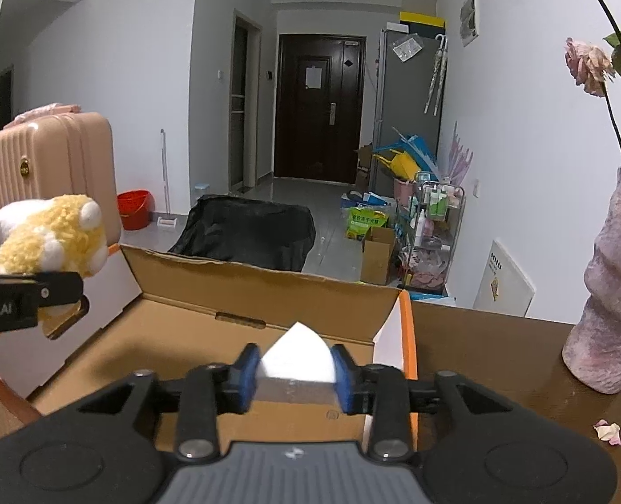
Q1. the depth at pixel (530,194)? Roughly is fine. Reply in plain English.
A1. Depth: 0.9m.

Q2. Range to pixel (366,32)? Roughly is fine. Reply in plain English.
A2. The depth is 3.7m.

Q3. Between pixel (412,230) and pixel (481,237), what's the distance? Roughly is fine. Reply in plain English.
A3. Approximately 0.6m.

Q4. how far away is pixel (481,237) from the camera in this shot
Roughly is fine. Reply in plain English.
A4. Pixel (481,237) sits about 1.4m away.

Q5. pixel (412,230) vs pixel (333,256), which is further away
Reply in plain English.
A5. I think pixel (333,256).

